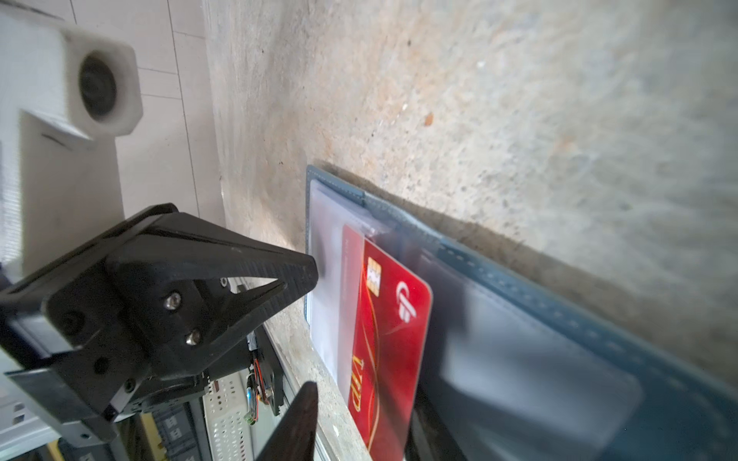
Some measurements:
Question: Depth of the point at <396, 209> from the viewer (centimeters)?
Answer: It's about 9.7 cm away.

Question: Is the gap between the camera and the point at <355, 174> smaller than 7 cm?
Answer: No

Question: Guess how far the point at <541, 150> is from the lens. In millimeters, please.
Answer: The camera is 58 mm from the point at <541, 150>.

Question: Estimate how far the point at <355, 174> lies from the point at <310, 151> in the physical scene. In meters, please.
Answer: I'd say 0.051 m.

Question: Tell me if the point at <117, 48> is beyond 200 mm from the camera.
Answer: No

